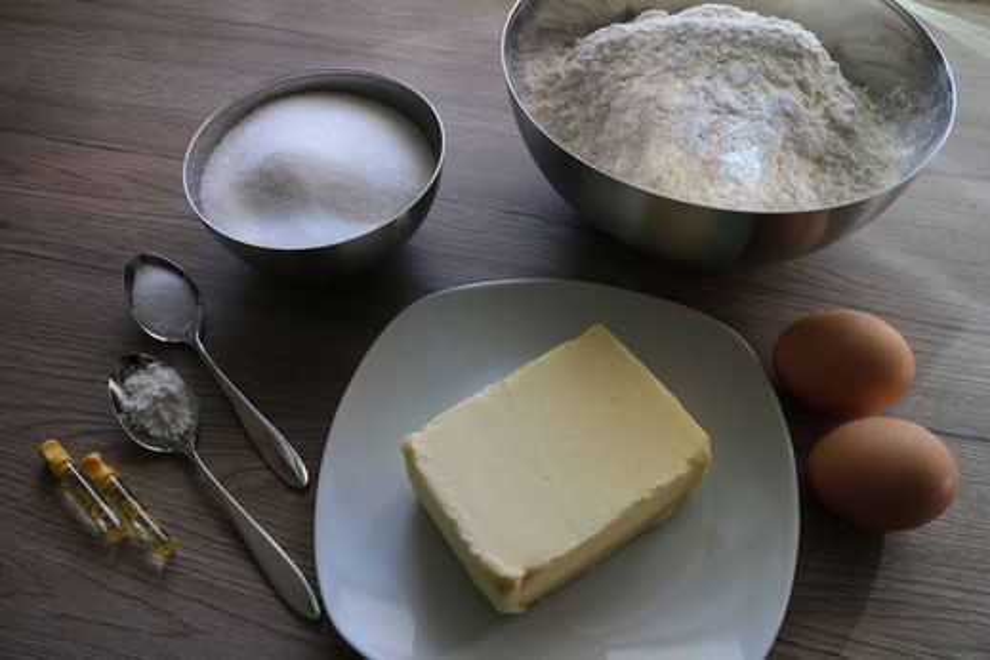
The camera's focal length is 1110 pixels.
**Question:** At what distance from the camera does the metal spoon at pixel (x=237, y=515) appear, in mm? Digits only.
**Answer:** 438

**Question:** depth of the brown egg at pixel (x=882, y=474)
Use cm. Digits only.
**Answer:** 41.9

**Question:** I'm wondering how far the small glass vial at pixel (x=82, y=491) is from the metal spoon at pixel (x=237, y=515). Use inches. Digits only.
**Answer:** 2.6

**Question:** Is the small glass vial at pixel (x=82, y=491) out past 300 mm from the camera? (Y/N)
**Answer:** Y

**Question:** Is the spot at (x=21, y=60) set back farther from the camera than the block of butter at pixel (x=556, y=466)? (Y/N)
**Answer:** Y

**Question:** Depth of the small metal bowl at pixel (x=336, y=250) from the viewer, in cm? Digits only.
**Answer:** 46.3

